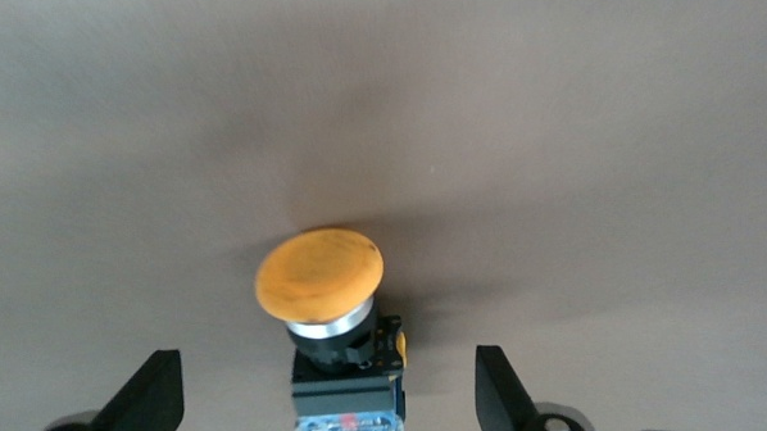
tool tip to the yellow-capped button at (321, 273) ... 1.5 in.
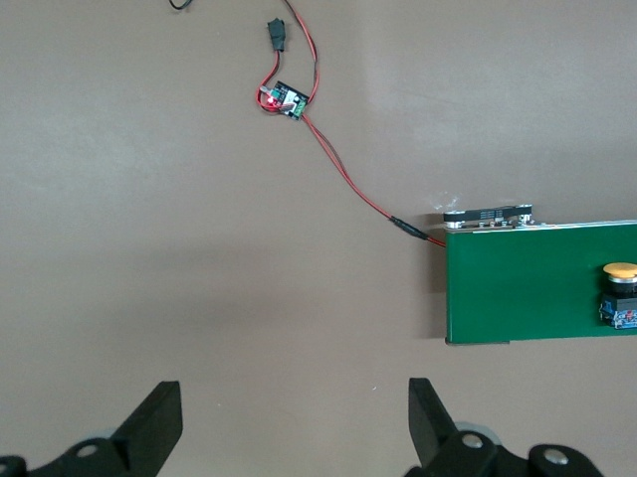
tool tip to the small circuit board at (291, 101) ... 17.2 in.
